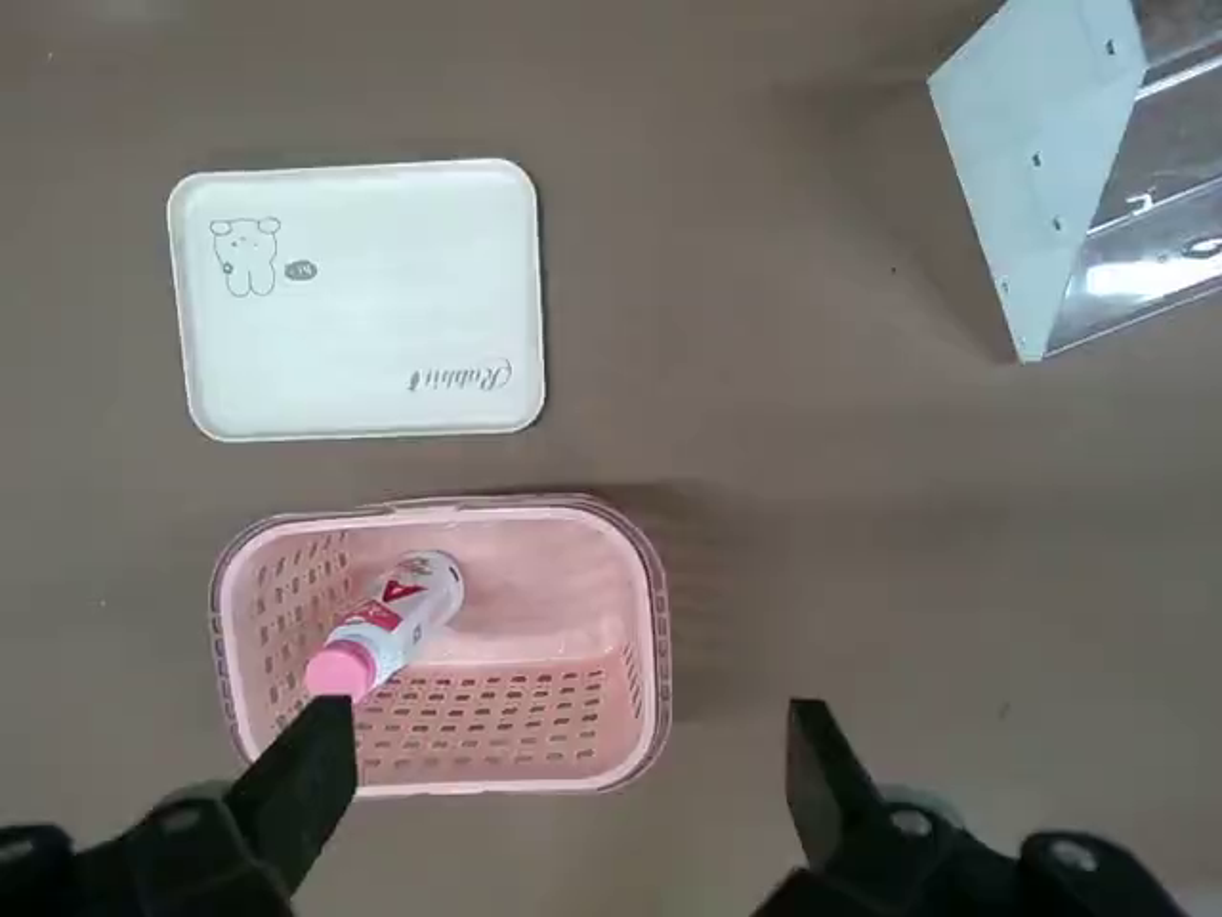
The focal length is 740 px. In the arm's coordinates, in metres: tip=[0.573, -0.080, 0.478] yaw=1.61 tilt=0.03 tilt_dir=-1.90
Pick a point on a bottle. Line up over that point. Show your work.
Bottle: pixel (413, 600)
Going straight down, the gripper lands at: (628, 462)
Gap right in the picture ≈ -0.155 m
Gap up in the picture ≈ -0.090 m
Picture right, in the arm's axes = (cos(yaw), sin(yaw)) = (cos(1.61), sin(1.61)) = (-0.039, 0.999)
Picture up, in the arm's axes = (-sin(yaw), cos(yaw)) = (-0.999, -0.039)
Move = gap right × picture right + gap up × picture up = -0.155 × (-0.039, 0.999) + (-0.090) × (-0.999, -0.039) = (0.096, -0.151) m
Target = tip + move = (0.573, -0.080) + (0.096, -0.151) = (0.669, -0.231) m
Length of the move = √(0.096² + (-0.151)²) = 0.179 m
Already lined up (within 0.02 m)? 0.179 ≥ 0.02, so no
